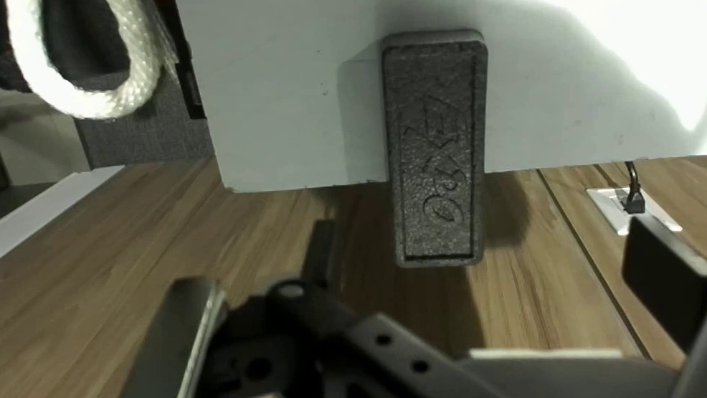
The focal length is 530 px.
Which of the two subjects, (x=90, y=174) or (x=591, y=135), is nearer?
(x=591, y=135)

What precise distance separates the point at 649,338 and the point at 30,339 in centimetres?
72.7

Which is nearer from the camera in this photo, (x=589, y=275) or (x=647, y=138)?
(x=647, y=138)

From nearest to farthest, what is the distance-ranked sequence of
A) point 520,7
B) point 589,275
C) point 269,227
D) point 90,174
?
point 520,7, point 589,275, point 269,227, point 90,174

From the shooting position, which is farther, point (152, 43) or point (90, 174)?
point (90, 174)

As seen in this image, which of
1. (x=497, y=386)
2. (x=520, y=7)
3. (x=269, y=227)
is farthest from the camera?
(x=269, y=227)

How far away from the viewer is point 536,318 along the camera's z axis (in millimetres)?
583

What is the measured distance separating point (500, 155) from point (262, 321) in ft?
0.670

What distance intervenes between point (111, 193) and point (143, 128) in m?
0.221

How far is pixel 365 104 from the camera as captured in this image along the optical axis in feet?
0.929

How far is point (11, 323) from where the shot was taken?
73.7cm

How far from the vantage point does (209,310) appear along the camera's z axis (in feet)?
0.352

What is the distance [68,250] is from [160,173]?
0.353 meters

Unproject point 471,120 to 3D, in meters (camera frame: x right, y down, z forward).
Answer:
(0.057, -0.038, 0.248)

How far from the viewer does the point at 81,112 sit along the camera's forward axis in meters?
0.347

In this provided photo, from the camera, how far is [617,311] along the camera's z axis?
1.877 feet

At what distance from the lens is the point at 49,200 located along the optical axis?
1184 millimetres

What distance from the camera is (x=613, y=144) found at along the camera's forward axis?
0.900 ft

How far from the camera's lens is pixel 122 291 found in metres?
0.768

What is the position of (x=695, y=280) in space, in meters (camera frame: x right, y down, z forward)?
(0.082, 0.020, 0.121)

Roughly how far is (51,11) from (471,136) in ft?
0.916

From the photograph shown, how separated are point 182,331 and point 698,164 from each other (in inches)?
39.82

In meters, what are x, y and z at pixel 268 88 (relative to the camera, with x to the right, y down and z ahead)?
(-0.046, -0.060, 0.287)
